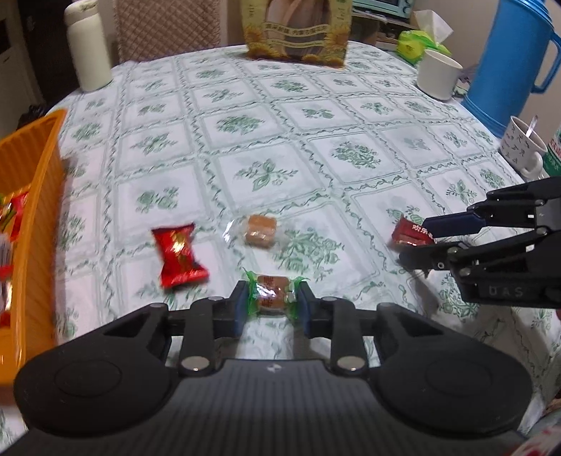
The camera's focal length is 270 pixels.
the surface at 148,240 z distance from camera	18.8 cm
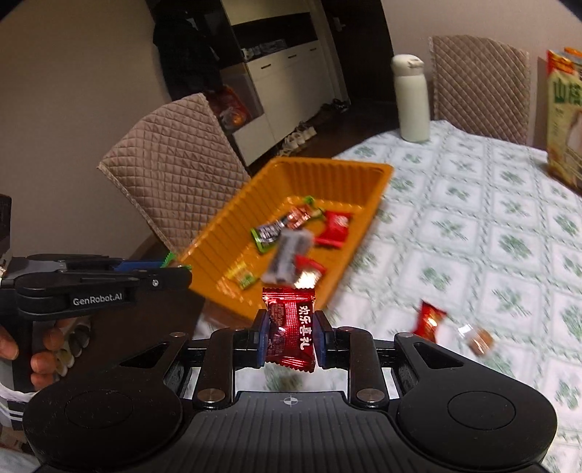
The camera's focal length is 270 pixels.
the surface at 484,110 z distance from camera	77.4 cm
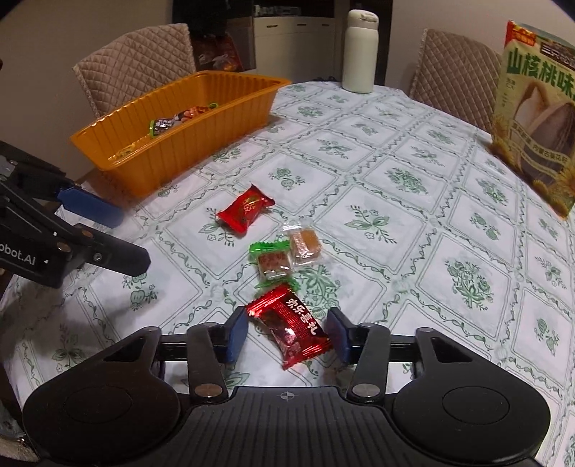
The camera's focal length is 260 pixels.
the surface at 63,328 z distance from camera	15.9 cm
